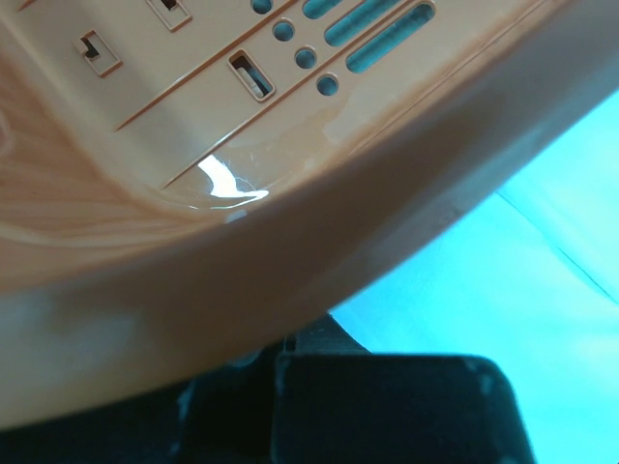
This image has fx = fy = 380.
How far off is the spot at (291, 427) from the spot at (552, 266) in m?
About 0.212 m.

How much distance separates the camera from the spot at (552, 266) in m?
Looks like 0.199 m.

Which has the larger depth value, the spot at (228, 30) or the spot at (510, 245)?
My answer is the spot at (510, 245).

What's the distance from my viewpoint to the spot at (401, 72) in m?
0.179 m from the camera.

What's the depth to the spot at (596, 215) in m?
Looks like 0.198 m.

